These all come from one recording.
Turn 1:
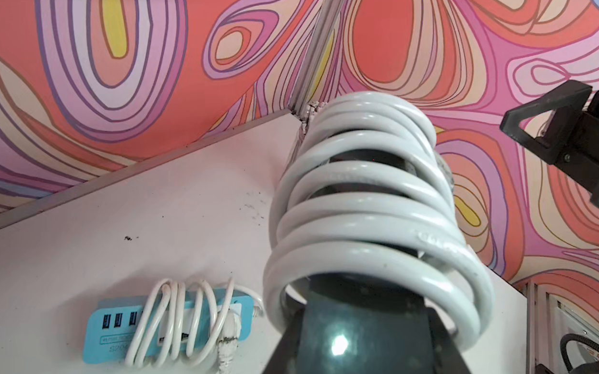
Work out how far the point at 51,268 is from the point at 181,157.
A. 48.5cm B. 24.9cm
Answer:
B
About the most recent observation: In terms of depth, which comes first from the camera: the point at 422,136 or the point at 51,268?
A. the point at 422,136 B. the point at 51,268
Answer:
A
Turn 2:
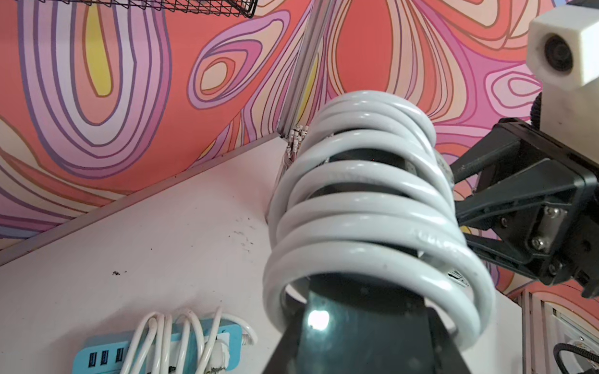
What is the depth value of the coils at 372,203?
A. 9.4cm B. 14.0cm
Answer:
A
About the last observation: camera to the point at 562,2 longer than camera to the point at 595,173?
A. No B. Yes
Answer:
B
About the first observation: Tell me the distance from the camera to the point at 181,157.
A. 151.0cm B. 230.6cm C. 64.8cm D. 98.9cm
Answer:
C
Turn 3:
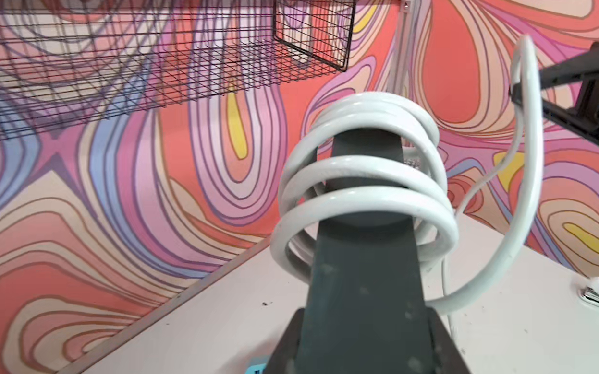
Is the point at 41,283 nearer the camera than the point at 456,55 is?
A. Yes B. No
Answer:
A
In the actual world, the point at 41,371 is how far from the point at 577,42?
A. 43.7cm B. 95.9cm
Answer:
B
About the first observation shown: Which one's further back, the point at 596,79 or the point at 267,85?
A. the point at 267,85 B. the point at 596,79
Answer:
A
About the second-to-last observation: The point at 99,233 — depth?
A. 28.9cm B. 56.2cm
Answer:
B
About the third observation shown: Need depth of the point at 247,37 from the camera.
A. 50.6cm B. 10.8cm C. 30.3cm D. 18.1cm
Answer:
A
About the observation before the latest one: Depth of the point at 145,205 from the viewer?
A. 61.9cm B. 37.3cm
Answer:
A
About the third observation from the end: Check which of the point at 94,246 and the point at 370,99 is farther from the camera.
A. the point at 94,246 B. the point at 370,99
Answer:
A
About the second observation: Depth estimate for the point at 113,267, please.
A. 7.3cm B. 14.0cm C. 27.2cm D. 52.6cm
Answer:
D
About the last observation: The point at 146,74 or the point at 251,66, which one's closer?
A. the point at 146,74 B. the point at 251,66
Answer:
A
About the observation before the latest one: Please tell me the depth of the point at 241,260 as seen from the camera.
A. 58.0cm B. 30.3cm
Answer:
A
